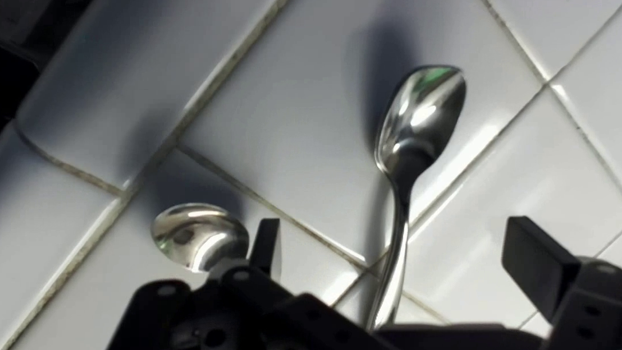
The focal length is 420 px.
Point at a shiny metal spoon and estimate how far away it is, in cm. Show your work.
Position in the image: (200, 236)
Edges: (161, 250), (238, 221)
Span in the image = √((238 − 161)² + (250 − 221)²) = 82 px
Actual span ≈ 2.8 cm
Distance = focal length × actual span ÷ span in the image = 420 × 2.8 ÷ 82 = 14.3 cm
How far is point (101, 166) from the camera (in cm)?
14.3
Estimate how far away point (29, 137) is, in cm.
13.5
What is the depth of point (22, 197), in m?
0.140
